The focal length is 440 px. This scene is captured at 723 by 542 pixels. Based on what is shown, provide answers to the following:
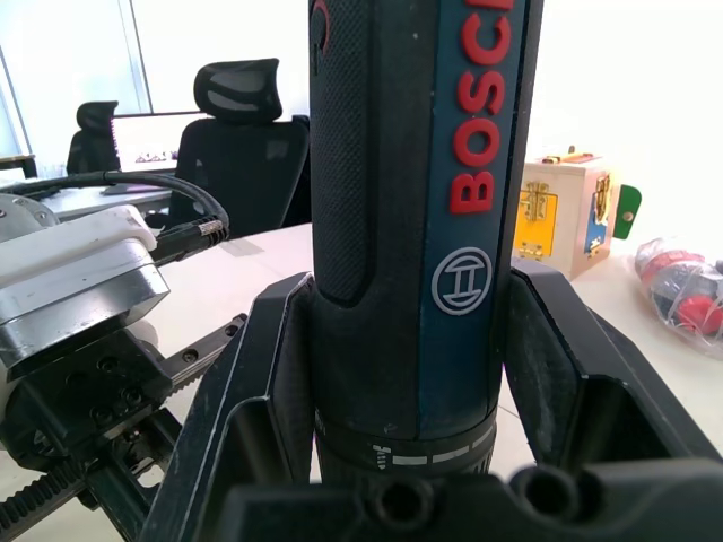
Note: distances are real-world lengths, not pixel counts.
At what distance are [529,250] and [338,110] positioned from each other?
0.466 metres

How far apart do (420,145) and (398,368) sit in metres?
0.036

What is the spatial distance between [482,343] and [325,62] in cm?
5.2

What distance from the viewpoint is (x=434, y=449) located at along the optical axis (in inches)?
3.16

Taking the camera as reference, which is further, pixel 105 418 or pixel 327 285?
pixel 105 418

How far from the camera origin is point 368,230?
68 millimetres

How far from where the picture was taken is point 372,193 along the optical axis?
0.215 feet

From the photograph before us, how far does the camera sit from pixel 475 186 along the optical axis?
66 mm

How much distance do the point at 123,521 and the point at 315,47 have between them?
5.27 inches

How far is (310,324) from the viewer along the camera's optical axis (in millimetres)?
84

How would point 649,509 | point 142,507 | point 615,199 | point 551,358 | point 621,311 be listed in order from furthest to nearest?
point 615,199, point 621,311, point 142,507, point 551,358, point 649,509

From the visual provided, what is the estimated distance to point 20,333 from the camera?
9.7 centimetres

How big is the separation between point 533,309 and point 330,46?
5.1 centimetres

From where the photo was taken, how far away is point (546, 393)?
0.067 meters

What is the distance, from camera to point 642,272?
0.401 meters

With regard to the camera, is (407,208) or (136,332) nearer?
(407,208)

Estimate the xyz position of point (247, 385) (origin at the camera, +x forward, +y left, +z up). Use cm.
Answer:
(6.2, 1.6, -1.7)

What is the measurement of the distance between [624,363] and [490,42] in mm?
48

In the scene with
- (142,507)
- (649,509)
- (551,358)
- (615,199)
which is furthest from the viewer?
(615,199)

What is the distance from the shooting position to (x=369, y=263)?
6.9 centimetres

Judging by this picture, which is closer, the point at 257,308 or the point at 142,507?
the point at 257,308

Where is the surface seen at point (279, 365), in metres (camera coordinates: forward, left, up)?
(0.066, 0.012, -0.015)

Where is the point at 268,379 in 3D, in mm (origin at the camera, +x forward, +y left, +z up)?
(62, 13, -16)
